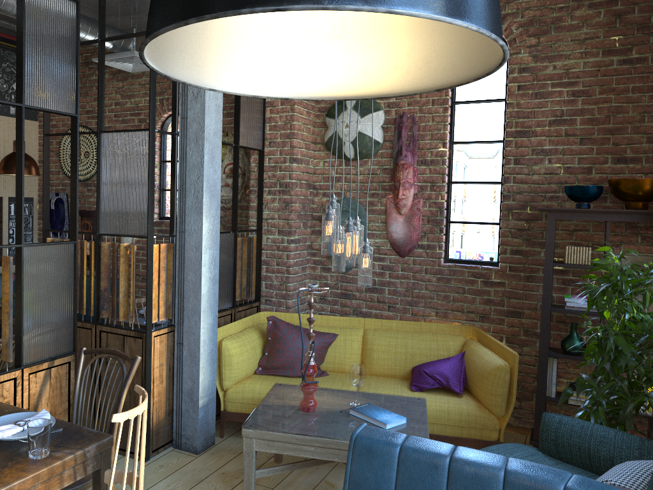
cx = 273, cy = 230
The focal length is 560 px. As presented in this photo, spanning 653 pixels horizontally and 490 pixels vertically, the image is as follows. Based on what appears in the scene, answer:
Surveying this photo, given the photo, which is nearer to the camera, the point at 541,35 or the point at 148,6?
the point at 541,35

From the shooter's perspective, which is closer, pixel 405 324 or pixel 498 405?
pixel 498 405

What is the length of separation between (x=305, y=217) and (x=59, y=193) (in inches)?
122

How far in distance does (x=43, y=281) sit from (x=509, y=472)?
2229mm

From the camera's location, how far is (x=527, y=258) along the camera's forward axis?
4.08 meters

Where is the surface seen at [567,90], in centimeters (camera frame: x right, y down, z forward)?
(205, -98, 392)

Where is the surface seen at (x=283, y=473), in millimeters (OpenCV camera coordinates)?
(67, 1490, 3445)

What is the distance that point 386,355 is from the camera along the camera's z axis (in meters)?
4.20

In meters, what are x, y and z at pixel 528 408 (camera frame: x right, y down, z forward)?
(1.86, 1.29, 4.10)

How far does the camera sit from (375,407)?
123 inches

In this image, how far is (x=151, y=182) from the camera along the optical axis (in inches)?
137

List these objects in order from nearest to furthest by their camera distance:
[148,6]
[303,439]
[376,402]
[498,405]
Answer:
1. [303,439]
2. [376,402]
3. [498,405]
4. [148,6]

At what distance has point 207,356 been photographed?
12.2ft

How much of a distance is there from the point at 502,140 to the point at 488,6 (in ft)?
12.6

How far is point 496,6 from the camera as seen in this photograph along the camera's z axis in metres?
0.70

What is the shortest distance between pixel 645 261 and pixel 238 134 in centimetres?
287

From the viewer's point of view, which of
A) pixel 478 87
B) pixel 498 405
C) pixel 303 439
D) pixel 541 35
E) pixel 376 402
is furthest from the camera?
pixel 478 87

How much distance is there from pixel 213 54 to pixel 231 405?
3.27 meters

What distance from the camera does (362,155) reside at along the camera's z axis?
4571 millimetres

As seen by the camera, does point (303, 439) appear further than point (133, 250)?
No

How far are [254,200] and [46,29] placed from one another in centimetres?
232

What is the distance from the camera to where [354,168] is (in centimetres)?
469

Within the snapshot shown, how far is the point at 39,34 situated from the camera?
8.97ft
